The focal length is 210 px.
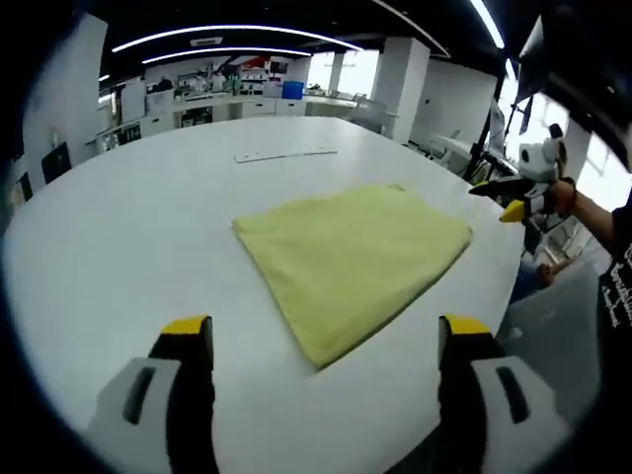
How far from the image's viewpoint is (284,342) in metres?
0.172

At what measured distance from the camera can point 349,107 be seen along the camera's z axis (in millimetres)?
2673

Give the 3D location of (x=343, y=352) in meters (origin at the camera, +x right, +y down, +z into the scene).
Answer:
(0.018, 0.110, 0.170)

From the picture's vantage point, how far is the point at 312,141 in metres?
0.646

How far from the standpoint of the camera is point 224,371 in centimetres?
13.6

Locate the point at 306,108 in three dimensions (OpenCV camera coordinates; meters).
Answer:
(-0.236, -1.696, 2.457)

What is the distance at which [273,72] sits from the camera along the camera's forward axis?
3.749m

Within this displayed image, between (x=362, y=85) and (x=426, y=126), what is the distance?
6.026ft

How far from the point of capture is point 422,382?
5.71 inches

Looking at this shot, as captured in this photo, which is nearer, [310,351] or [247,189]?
[310,351]

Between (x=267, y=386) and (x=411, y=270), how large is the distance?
0.224m

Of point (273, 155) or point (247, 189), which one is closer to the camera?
point (247, 189)

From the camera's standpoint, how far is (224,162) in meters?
0.449

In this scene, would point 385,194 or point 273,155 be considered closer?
point 385,194

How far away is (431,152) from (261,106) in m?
2.484

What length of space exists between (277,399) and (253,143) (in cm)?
63.0

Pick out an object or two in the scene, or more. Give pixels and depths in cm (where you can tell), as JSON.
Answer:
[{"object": "folded yellow garment", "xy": [349, 257], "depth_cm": 26.4}, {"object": "white table", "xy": [118, 247]}, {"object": "thin pale strip", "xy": [286, 154], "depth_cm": 52.2}]

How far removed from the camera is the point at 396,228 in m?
0.329
